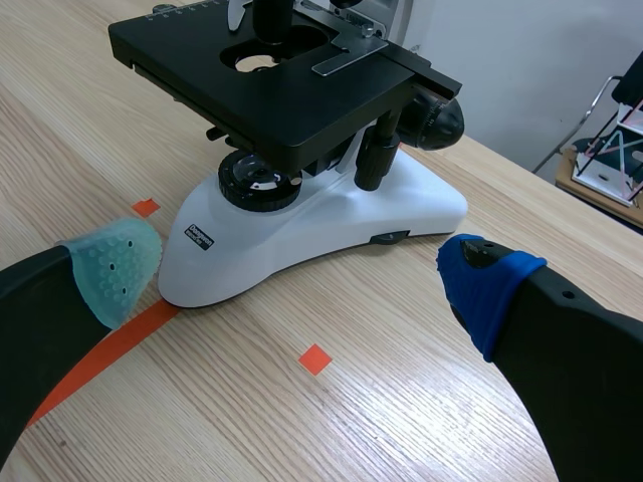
How far away from the viewer does pixel <536, 233> sit? -> 0.451 m
Give the 3D distance separating pixel <536, 233> and pixel <240, 428>. -> 0.377 m
Camera-to-pixel <491, 370> range? -> 0.331 m
Could you estimate how far pixel <87, 406> is from the camera? -> 0.260 m
